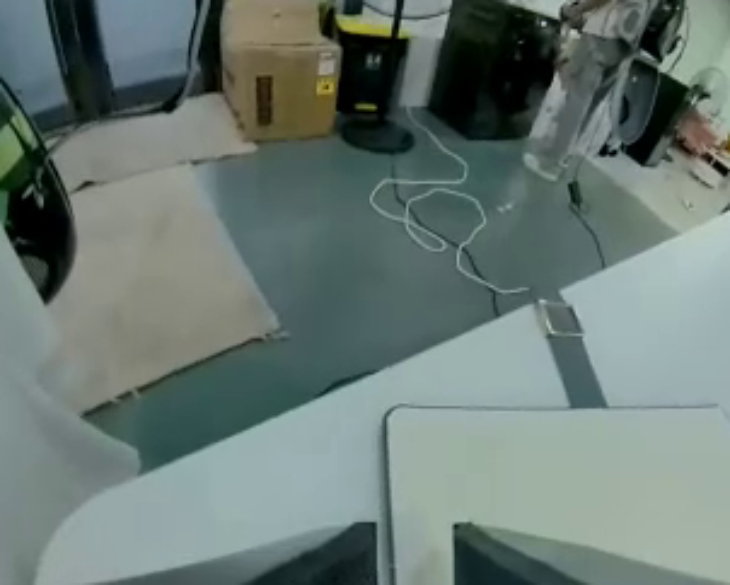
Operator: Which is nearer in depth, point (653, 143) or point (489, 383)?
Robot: point (489, 383)
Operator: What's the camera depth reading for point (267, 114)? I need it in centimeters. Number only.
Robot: 177
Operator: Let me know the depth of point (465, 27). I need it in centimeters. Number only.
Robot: 201
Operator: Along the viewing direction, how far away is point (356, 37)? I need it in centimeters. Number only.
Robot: 191
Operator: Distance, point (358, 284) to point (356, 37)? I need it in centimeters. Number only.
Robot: 156
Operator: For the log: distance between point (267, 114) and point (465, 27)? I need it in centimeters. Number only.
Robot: 135
